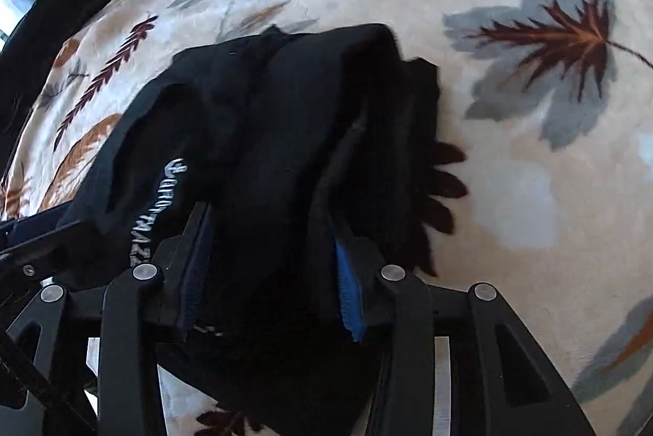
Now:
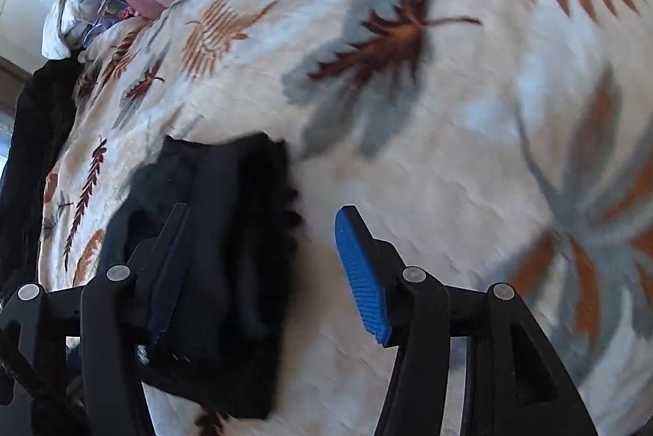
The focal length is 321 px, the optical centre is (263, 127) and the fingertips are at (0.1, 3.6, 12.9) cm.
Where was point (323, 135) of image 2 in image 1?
[499, 99]
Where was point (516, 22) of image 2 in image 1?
out of view
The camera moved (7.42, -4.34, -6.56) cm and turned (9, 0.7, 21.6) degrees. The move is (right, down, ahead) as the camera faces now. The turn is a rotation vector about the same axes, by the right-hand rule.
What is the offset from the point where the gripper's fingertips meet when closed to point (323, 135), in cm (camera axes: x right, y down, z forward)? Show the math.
Same point in image 1: (499, 99)
Lens distortion: too large to triangulate
Depth by eye ≈ 20.6 cm
Right of the camera = (x − centre x) × depth / focal length = (323 − 263) × 20.6 / 321 = 3.9 cm
Down from the camera = (y − centre y) × depth / focal length = (135 − 127) × 20.6 / 321 = 0.5 cm
From the fingertips = (right, down, depth) − fingertips = (3.9, 0.5, 20.6) − (0.1, 3.6, 12.9) = (3.8, -3.1, 7.7) cm
Between the fingers? no
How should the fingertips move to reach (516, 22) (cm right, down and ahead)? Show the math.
Same point in image 1: out of view, so can't triangulate
Depth by eye ≈ 13.4 cm
Right of the camera ≈ 14.5 cm
Down from the camera ≈ -6.0 cm
From the fingertips = (right, down, depth) − fingertips = (14.5, -6.0, 13.4) − (0.1, 3.6, 12.9) = (14.4, -9.6, 0.5) cm
Between the fingers? no
